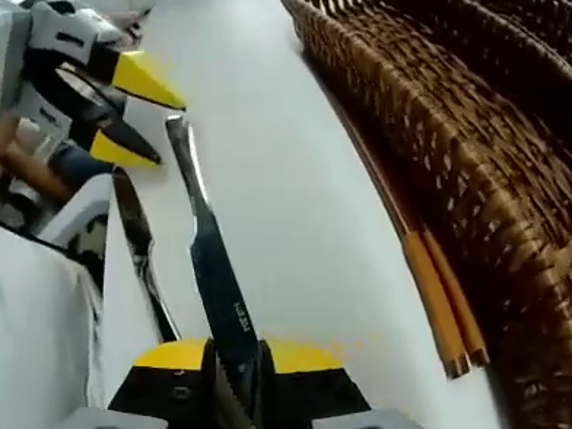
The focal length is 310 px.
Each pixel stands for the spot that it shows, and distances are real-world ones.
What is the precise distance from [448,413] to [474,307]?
0.040 metres

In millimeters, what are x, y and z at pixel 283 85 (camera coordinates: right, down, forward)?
(1, -91, 207)

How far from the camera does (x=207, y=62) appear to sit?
27.0 cm

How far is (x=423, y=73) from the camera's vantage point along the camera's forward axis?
0.532 ft

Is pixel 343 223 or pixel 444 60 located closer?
pixel 343 223

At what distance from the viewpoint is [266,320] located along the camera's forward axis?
0.421ft

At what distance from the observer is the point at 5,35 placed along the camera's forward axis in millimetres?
104

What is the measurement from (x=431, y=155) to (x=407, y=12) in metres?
0.163

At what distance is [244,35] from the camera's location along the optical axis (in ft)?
0.900

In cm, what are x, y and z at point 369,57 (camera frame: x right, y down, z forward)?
(3.8, -6.5, 11.6)

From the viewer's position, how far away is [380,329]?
0.111 metres

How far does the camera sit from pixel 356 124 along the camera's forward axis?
161 mm

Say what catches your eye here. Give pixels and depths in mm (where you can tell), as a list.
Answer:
- brown woven wicker cutlery tray [507,130]
- white worktop [317,159]: 163 mm
- stainless-steel table knife [212,264]: 151 mm

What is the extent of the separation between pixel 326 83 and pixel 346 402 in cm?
18.1

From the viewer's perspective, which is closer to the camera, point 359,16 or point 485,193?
point 485,193

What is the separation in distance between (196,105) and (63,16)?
12.9 centimetres

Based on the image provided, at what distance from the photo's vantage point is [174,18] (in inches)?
16.34

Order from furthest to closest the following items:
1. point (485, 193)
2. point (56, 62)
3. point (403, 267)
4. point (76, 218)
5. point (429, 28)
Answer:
point (76, 218) > point (429, 28) > point (56, 62) > point (403, 267) > point (485, 193)
